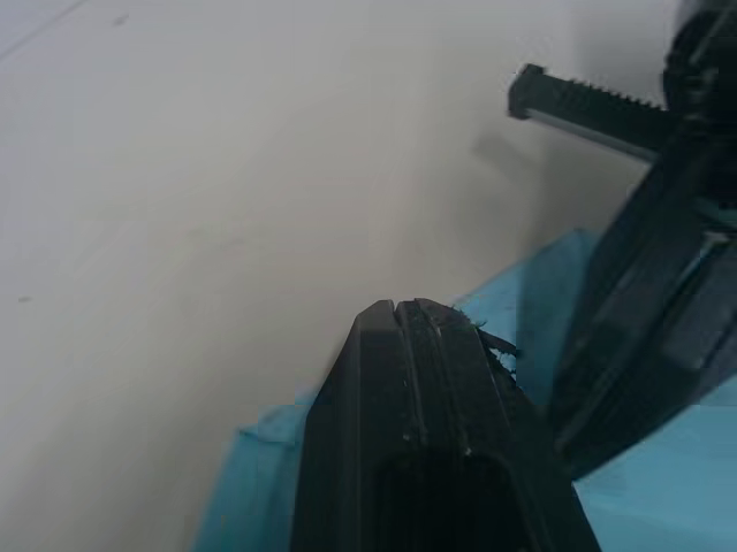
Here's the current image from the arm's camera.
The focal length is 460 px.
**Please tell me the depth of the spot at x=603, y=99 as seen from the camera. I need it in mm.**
110mm

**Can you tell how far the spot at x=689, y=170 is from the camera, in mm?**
79mm

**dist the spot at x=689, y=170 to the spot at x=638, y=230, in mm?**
14mm

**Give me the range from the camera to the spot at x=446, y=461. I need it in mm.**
55mm

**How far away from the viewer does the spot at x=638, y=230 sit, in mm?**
80mm

